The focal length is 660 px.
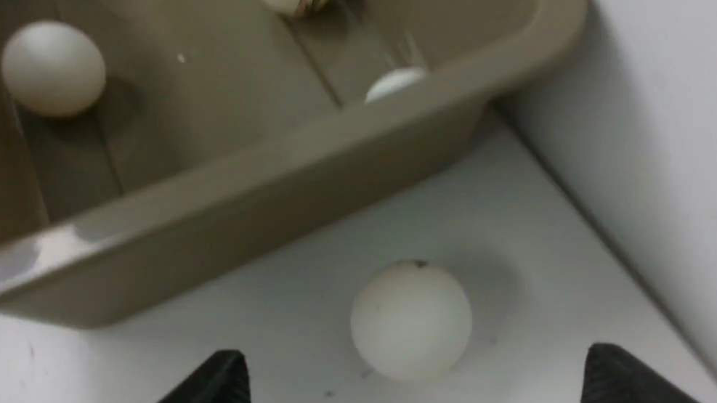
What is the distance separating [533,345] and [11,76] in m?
0.235

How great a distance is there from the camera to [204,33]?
0.327 metres

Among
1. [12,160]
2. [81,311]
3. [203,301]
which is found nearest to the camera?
[81,311]

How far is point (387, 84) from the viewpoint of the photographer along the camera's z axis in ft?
0.835

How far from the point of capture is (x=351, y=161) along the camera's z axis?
177mm

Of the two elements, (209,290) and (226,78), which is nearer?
(209,290)

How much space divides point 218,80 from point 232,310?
116mm

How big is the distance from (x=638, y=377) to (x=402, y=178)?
0.160m

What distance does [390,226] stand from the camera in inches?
10.21

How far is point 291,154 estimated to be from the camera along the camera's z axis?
17.1cm

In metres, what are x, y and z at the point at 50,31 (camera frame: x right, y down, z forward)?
(-0.126, -0.070, 0.283)

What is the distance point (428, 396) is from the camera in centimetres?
22.1

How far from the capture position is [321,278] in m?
0.250

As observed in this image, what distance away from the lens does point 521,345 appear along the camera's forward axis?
0.227m

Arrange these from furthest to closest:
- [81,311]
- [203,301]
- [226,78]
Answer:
[226,78] > [203,301] > [81,311]

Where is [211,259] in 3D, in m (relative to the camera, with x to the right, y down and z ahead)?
(-0.051, 0.020, 0.232)

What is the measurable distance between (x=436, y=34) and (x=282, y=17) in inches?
3.73

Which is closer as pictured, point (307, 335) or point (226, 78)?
point (307, 335)

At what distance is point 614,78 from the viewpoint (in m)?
0.213

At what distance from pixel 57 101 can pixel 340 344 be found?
0.159 meters

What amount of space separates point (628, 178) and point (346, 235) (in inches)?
4.19

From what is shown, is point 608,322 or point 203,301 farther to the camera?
point 203,301

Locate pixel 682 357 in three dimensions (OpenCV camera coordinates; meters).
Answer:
(0.111, 0.053, 0.219)
